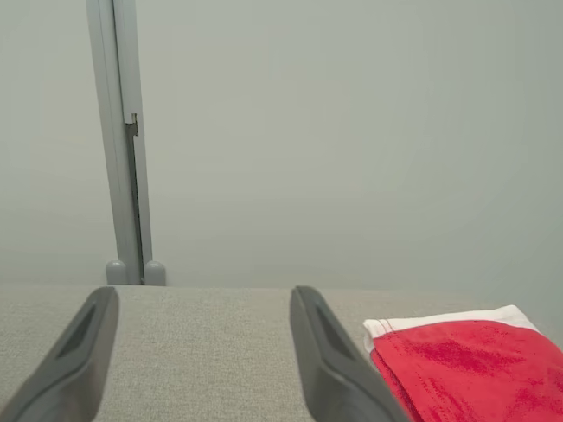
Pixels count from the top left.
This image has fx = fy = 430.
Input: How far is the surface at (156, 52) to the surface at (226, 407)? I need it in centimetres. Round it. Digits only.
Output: 55
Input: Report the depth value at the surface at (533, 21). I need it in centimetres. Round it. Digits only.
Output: 69
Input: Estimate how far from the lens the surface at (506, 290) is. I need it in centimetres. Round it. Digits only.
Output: 85
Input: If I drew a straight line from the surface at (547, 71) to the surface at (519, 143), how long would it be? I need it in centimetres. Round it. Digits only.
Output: 11
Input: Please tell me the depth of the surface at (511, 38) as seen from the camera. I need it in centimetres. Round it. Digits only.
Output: 70
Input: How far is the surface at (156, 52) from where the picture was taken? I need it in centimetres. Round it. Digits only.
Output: 65
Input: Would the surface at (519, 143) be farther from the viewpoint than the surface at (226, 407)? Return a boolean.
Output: True
